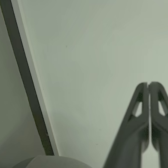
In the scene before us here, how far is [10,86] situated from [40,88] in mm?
111

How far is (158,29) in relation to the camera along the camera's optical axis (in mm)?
656

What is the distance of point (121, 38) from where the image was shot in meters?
0.711

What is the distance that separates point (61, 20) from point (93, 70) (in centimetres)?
20.8

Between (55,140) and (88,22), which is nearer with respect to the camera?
(88,22)

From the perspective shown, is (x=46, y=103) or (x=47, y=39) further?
(x=46, y=103)

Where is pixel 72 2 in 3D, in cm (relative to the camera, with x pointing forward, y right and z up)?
(69.7, -3.5, 26.4)

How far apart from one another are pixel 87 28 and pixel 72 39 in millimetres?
70

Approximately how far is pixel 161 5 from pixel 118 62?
0.252 metres

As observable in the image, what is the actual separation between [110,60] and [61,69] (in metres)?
0.196

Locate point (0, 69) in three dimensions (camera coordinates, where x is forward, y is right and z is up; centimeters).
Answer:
(80.1, -27.2, 5.1)

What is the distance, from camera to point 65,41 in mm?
777

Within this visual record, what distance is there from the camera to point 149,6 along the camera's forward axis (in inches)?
24.80

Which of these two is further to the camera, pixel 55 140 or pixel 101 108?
pixel 55 140

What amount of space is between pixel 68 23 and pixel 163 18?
32.0 centimetres

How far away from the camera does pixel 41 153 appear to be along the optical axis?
108.8 centimetres

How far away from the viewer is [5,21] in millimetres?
797

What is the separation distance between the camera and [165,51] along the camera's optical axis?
68.9 cm

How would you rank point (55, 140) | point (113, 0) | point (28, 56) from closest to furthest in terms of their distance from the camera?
point (113, 0) < point (28, 56) < point (55, 140)

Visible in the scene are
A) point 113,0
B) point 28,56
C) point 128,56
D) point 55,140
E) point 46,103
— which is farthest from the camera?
point 55,140

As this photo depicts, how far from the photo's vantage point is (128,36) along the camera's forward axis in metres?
0.701

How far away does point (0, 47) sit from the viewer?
0.793 meters

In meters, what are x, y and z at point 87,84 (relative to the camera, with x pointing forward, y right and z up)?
(0.850, 0.016, -0.002)
